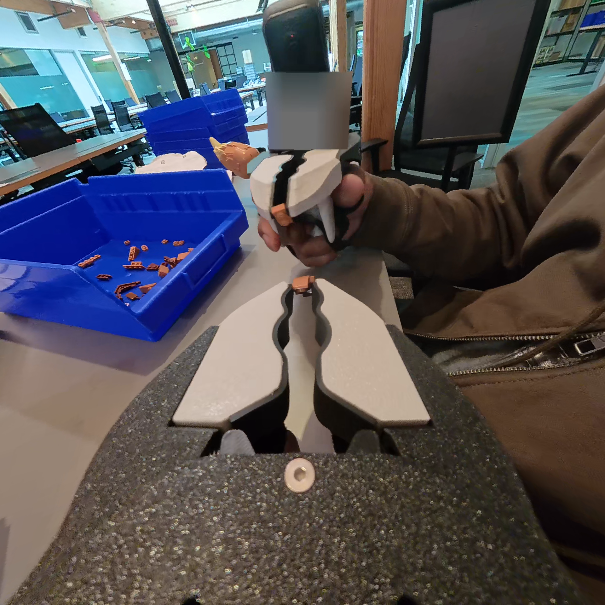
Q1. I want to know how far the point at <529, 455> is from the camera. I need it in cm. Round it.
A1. 15

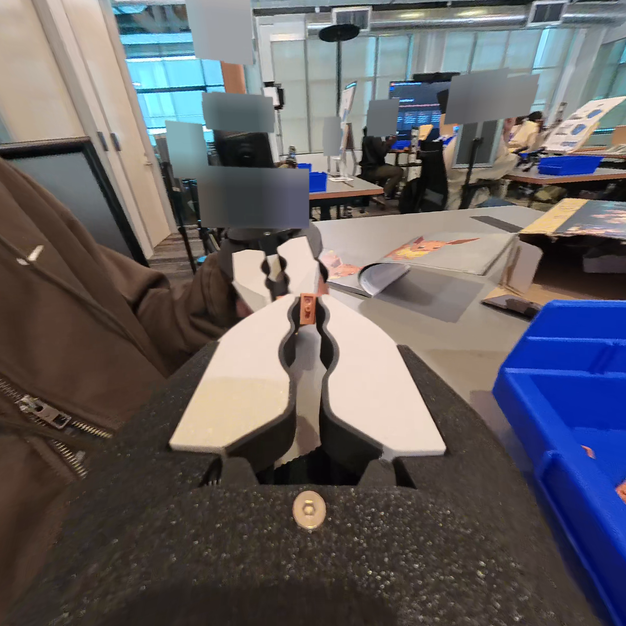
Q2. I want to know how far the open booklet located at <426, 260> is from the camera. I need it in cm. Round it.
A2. 33

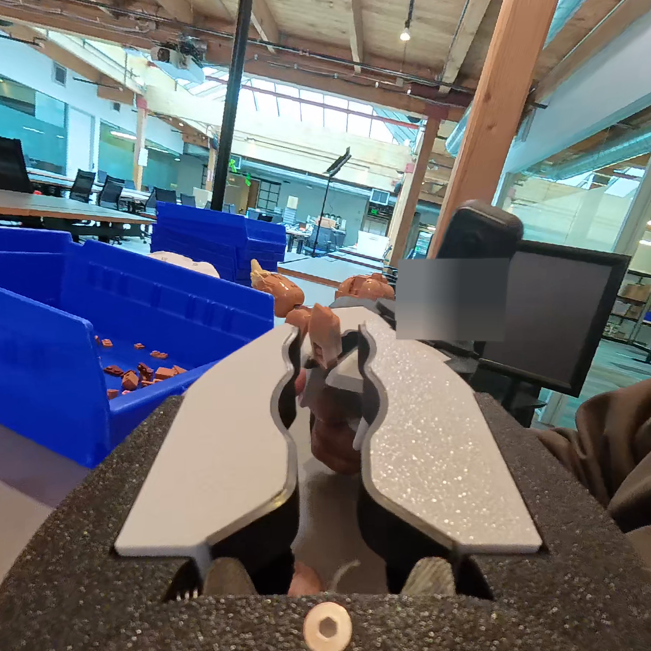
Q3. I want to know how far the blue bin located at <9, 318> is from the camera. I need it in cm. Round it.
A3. 24

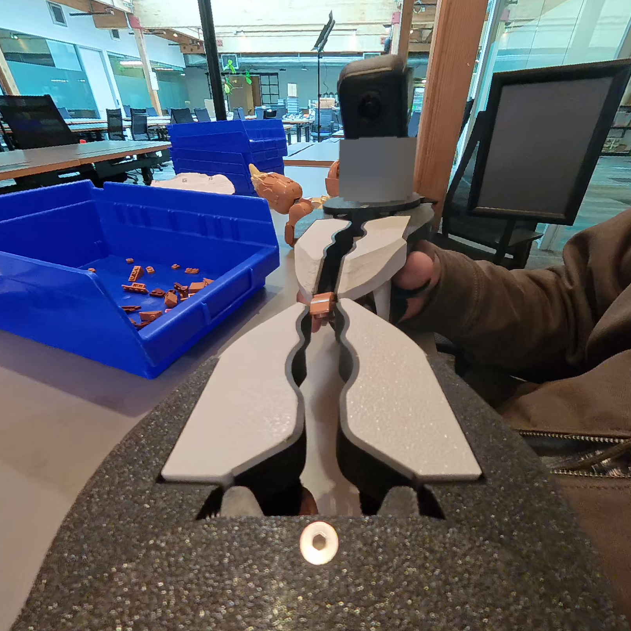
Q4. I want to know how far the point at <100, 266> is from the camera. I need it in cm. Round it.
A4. 45

